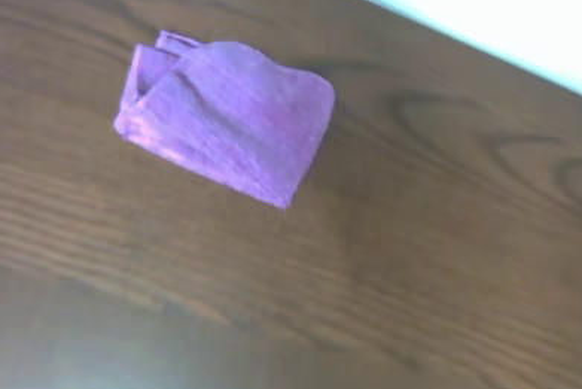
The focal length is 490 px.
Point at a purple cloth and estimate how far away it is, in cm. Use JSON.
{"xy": [224, 111], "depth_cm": 39.3}
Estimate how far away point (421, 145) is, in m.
0.493
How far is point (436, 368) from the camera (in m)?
0.466
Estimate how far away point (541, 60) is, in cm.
54.1
